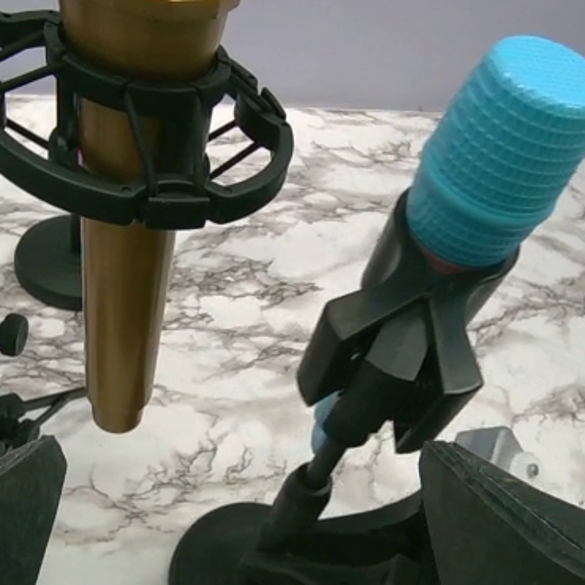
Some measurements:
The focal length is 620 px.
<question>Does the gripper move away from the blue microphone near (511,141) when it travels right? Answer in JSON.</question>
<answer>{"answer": false}</answer>
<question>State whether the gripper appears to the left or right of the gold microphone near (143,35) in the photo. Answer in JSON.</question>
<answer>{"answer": "right"}</answer>
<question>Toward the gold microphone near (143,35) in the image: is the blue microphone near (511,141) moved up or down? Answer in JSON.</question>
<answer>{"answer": "up"}</answer>
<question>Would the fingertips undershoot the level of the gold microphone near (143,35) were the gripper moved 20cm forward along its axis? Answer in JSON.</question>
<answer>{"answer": false}</answer>
